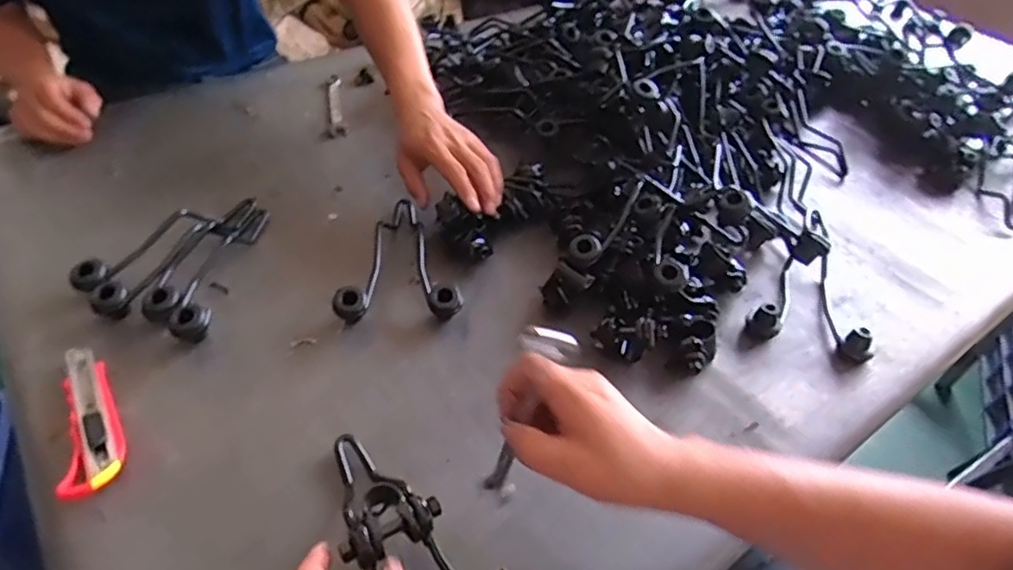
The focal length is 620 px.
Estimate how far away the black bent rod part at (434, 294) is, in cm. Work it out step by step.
Edges: (331, 299), (463, 298)
Physical span parallel to the image plane: about 14.5 cm
Span in pixels = sqrt((463 - 331)^2 + (299 - 298)^2) = 132 px
Distance = focal length * physical span / span in pixels = 620 * 14.5 / 132 = 68.1 cm
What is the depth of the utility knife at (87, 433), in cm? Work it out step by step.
Edges: (88, 348), (79, 499)
Physical span parallel to the image plane: about 12.6 cm
Span in pixels = sqrt((88 - 79)^2 + (499 - 348)^2) = 151 px
Distance = focal length * physical span / span in pixels = 620 * 12.6 / 151 = 51.7 cm
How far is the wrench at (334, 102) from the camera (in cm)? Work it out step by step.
Edges: (335, 75), (337, 137)
Physical span parallel to the image plane: about 9.2 cm
Span in pixels = sqrt((337 - 335)^2 + (137 - 75)^2) = 62 px
Distance = focal length * physical span / span in pixels = 620 * 9.2 / 62 = 92.0 cm
